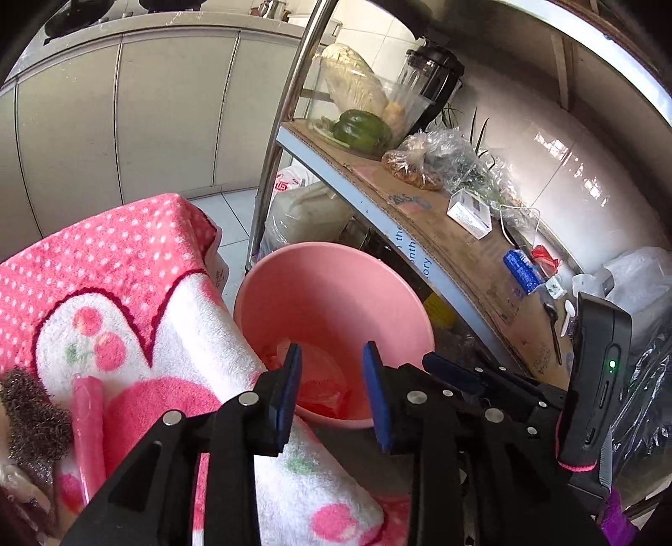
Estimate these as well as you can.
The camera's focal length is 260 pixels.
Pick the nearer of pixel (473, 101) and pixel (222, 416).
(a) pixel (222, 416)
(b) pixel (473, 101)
(a) pixel (222, 416)
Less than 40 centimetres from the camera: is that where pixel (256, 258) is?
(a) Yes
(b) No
(b) No
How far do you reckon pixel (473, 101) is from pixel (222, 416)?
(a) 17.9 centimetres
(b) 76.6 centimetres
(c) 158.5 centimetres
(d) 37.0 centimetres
(b) 76.6 centimetres
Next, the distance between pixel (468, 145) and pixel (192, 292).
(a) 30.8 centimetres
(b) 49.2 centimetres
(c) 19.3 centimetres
(b) 49.2 centimetres
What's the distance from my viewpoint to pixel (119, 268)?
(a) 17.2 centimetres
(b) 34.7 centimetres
(a) 17.2 centimetres
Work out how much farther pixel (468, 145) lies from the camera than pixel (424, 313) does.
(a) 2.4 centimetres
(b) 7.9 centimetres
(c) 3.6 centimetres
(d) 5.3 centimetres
(b) 7.9 centimetres
